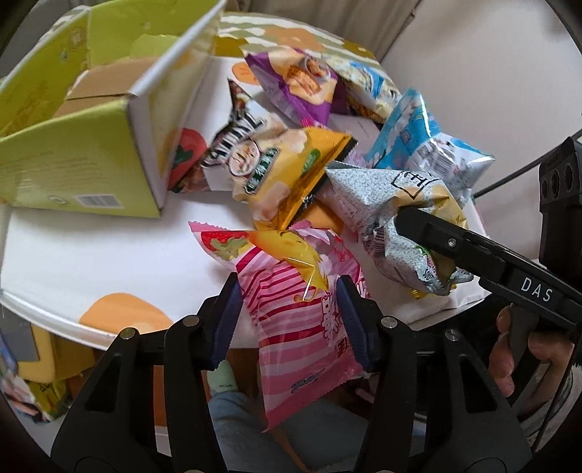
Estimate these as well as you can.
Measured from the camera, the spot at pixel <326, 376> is 0.107 meters away.
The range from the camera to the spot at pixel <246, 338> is 0.168 meters.
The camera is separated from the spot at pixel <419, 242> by 0.130 meters.
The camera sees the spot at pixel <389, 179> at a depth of 0.146 meters.
